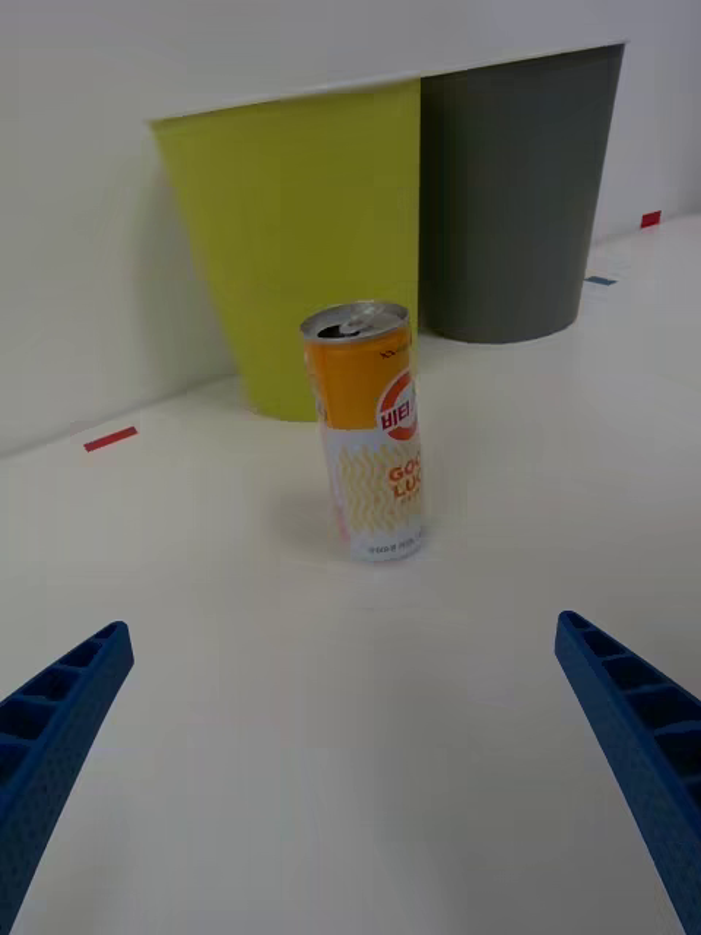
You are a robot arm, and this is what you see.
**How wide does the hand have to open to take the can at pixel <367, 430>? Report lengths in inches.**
1.9in

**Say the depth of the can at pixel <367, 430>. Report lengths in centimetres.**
27.4cm

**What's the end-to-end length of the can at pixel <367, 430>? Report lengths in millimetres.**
137mm

